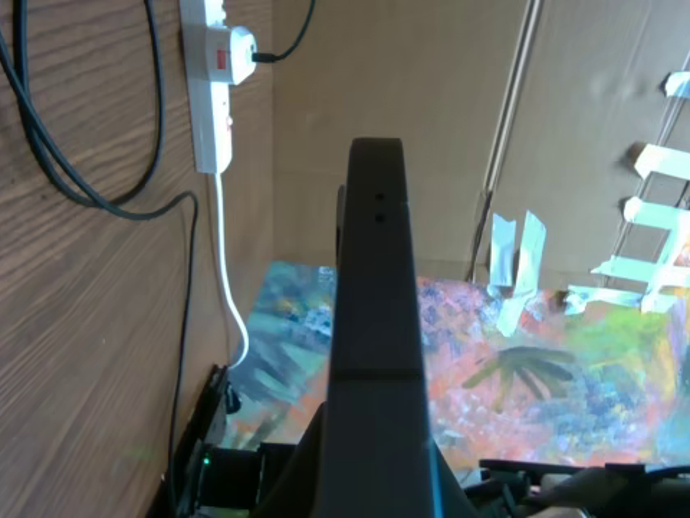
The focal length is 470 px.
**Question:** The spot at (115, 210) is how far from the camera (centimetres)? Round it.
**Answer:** 35 centimetres from the camera.

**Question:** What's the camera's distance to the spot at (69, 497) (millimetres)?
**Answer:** Close to 343 millimetres.

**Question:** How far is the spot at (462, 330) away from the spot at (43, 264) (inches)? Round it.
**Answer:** Approximately 38 inches.

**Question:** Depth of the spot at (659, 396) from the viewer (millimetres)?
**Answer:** 1201 millimetres or so.

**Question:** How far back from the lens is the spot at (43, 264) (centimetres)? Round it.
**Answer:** I'd say 29 centimetres.

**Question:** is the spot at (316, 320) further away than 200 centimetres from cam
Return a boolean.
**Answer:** false

